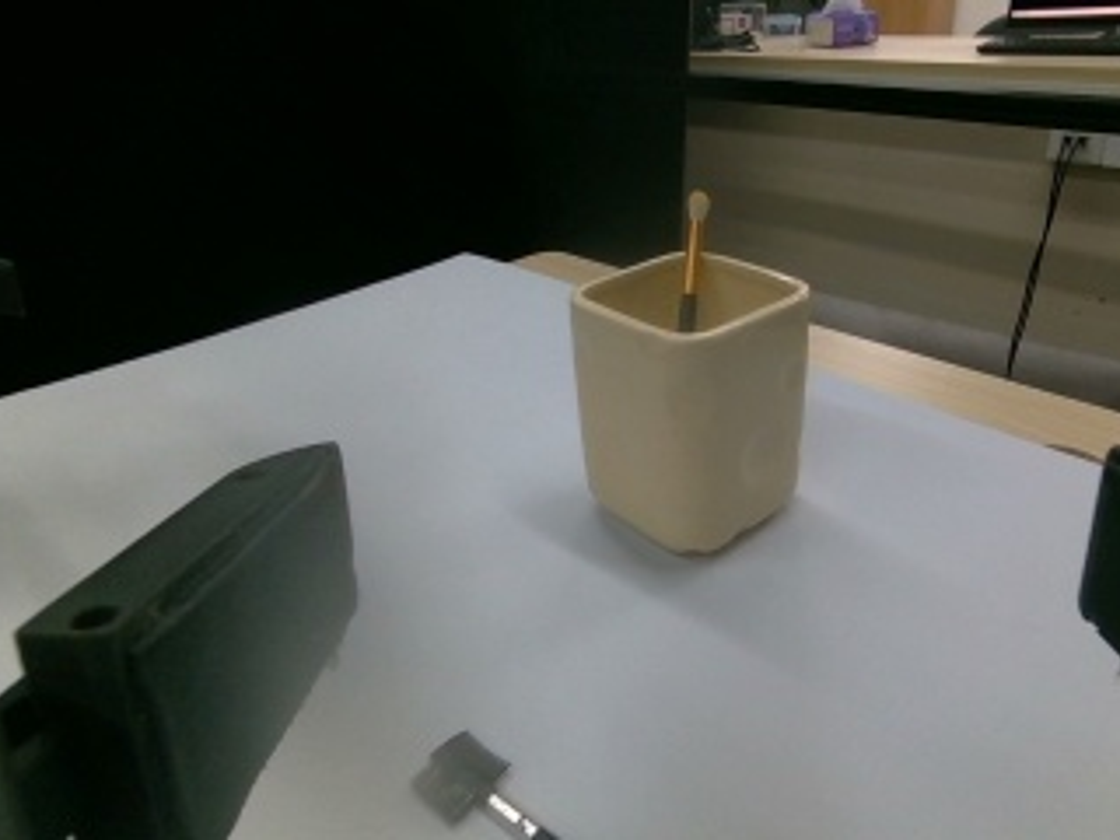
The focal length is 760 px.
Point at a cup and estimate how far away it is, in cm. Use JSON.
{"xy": [691, 397], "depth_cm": 29.3}
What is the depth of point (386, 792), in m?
0.248
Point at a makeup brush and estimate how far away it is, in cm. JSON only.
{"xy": [687, 306], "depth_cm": 35.1}
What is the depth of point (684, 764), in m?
0.253
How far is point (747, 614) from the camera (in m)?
0.311
